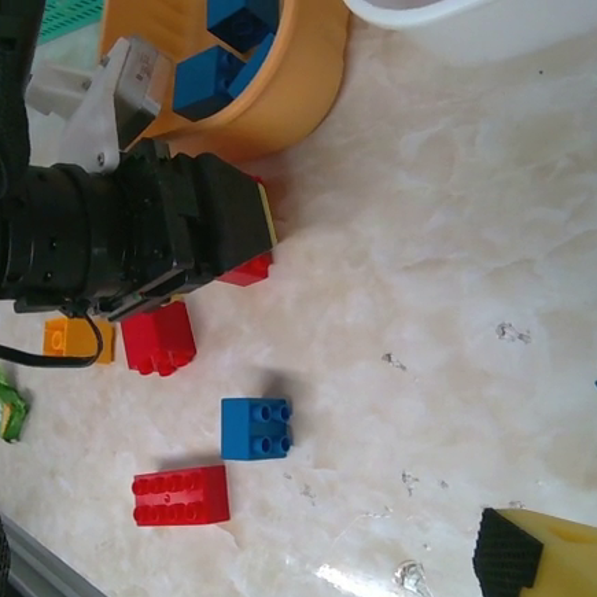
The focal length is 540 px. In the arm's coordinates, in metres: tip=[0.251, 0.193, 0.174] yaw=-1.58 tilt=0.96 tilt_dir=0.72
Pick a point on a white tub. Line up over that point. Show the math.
White tub: pixel (467, 30)
Going straight down, the gripper lands at: (526, 483)
Gap right in the picture ≈ 0.011 m (as if seen from straight overhead; perspective puts the point's pixel left of the landing spot)
Gap up in the picture ≈ 0.168 m
Picture right, in the arm's axes = (cos(yaw), sin(yaw)) = (cos(-1.58), sin(-1.58)) = (-0.009, -1.000)
Picture up, in the arm's axes = (-sin(yaw), cos(yaw)) = (1.000, -0.009)
Move = gap right × picture right + gap up × picture up = 0.011 × (-0.009, -1.000) + 0.168 × (1.000, -0.009) = (0.168, -0.013) m
Goal = tip + move = (0.251, 0.193) + (0.168, -0.013) = (0.419, 0.180) m
Distance to move = √(0.168² + (-0.013)²) = 0.169 m
Lined up already (within 0.02 m)? 0.169 ≥ 0.02, so no
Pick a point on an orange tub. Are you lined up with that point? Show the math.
Orange tub: pixel (287, 100)
Going straight down, the gripper lands at: (526, 483)
Gap right in the picture ≈ -0.077 m
Gap up in the picture ≈ 0.182 m
Picture right, in the arm's axes = (cos(yaw), sin(yaw)) = (cos(-1.58), sin(-1.58)) = (-0.009, -1.000)
Picture up, in the arm's axes = (-sin(yaw), cos(yaw)) = (1.000, -0.009)
Move = gap right × picture right + gap up × picture up = -0.077 × (-0.009, -1.000) + 0.182 × (1.000, -0.009) = (0.183, 0.075) m
Goal = tip + move = (0.251, 0.193) + (0.183, 0.075) = (0.434, 0.268) m
Distance to move = √(0.183² + 0.075²) = 0.198 m
Lined up (within 0.02 m)? 0.198 ≥ 0.02, so no
